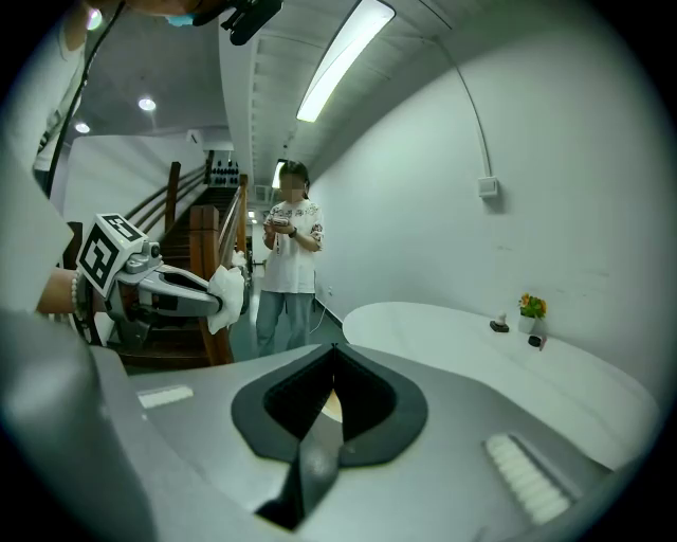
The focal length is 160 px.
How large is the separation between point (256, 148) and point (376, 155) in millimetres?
1902

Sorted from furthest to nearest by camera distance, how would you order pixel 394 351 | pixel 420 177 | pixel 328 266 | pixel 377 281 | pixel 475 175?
pixel 328 266 → pixel 377 281 → pixel 420 177 → pixel 475 175 → pixel 394 351

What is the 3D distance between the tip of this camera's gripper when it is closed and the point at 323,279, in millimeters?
2250

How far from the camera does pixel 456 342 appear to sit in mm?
416

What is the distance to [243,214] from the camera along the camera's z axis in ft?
8.064

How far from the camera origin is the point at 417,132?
783 mm

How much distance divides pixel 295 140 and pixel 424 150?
1.854 metres

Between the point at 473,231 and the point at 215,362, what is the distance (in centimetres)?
175.4

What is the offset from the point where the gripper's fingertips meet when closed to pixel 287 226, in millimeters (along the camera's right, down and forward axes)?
(-273, -272, 736)

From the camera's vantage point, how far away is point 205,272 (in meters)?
0.814

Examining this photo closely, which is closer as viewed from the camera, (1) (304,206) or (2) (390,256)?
(1) (304,206)

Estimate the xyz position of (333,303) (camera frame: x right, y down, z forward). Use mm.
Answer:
(-58, 488, 2051)

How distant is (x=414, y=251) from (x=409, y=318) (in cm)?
47.2

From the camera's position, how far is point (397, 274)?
1.066 m

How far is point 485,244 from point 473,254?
0.240 ft

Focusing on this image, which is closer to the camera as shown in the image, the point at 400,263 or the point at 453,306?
the point at 453,306

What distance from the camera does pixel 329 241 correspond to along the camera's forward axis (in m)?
2.057

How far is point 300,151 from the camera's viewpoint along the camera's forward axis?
214.1 cm

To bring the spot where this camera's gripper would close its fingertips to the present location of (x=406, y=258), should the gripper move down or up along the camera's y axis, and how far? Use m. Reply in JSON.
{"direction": "up", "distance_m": 0.099}

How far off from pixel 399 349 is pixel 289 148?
8.923 feet

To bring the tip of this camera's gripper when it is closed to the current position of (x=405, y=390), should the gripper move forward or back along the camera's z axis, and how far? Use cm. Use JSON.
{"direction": "back", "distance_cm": 5.6}

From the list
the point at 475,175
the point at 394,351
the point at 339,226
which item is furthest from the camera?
the point at 339,226

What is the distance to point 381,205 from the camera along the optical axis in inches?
46.32

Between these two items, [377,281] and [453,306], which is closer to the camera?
[453,306]

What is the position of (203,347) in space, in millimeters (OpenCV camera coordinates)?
(-1139, 694, 1029)

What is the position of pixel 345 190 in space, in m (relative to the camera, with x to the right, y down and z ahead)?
(0.078, -0.822, 1.635)

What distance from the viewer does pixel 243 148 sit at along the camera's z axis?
1.647 metres
